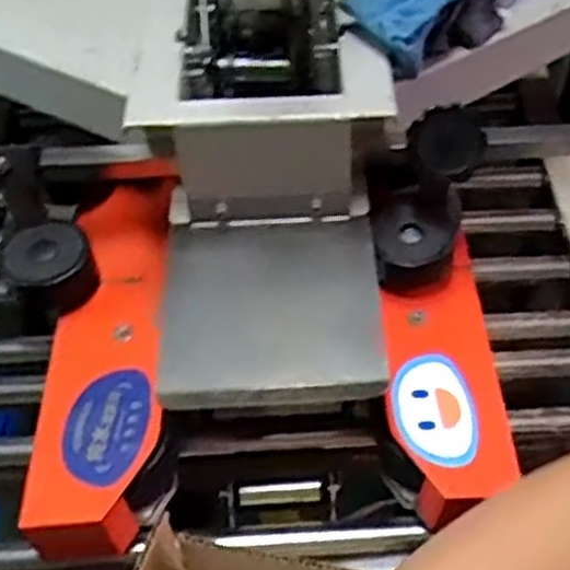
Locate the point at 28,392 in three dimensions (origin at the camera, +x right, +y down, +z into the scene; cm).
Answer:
(-22.5, 9.4, 79.0)

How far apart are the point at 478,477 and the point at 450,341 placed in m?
0.134

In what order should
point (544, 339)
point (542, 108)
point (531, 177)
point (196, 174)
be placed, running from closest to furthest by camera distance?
point (196, 174) < point (544, 339) < point (531, 177) < point (542, 108)

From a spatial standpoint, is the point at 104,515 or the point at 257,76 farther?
the point at 257,76

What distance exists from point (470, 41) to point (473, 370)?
29.1 centimetres

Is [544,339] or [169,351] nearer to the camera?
[169,351]

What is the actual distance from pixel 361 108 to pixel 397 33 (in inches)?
2.86

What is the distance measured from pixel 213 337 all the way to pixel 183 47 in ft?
0.801

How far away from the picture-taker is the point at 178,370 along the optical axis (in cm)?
69.3

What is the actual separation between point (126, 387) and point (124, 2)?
35.1 cm

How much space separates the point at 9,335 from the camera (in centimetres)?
86.1

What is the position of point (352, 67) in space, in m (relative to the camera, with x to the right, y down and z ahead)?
(0.055, -0.175, 0.691)

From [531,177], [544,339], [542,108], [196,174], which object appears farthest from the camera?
[542,108]

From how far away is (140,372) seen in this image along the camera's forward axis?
0.696 metres

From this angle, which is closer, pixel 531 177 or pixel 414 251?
pixel 414 251

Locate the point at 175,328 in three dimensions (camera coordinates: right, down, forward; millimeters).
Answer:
(-86, 34, 698)

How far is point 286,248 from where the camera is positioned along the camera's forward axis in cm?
70.9

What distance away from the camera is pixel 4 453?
2.473 ft

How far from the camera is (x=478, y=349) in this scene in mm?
740

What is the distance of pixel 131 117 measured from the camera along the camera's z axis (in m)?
0.666

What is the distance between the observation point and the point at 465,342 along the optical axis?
2.420ft

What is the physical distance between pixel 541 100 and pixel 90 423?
2.157ft

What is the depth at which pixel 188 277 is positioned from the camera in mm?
710
